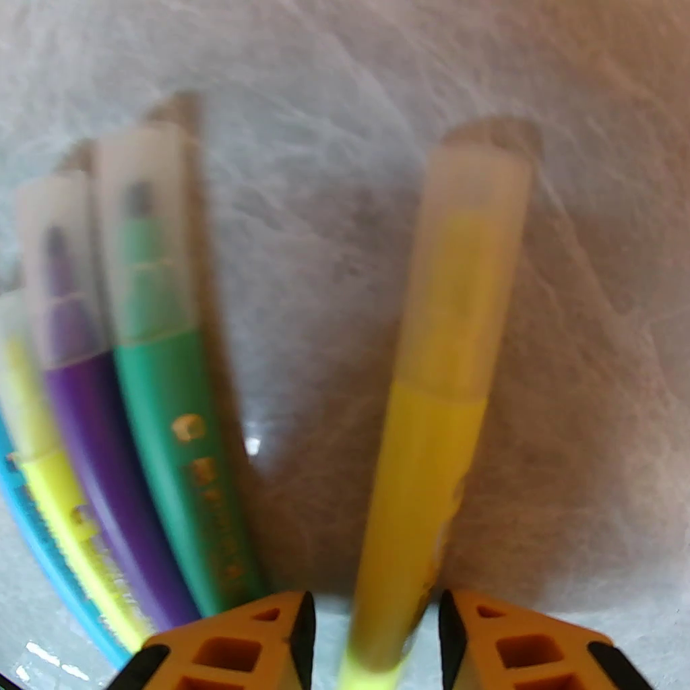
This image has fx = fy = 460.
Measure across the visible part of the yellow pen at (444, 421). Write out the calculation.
Physical span ≈ 1.5 cm
Opposite edges: (387, 412), (480, 428)
Span in pixels = sqrt((480 - 387)^2 + (428 - 412)^2) = 94 px
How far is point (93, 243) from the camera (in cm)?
7.2
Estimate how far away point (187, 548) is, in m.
0.08
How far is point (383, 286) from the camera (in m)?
0.07
